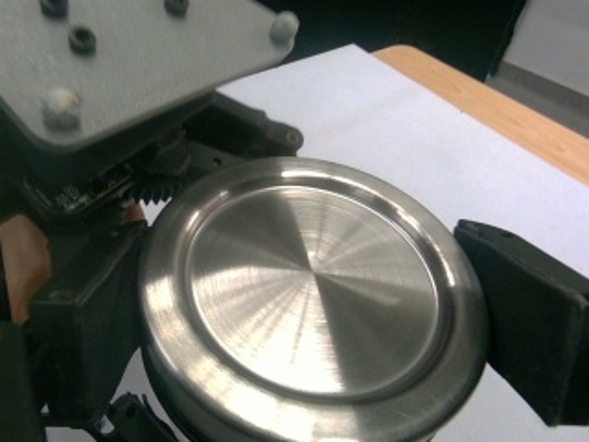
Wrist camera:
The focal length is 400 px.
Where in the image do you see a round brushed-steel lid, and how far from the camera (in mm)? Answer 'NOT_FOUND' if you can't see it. (308, 297), 78mm
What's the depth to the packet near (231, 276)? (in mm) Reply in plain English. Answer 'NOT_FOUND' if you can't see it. NOT_FOUND
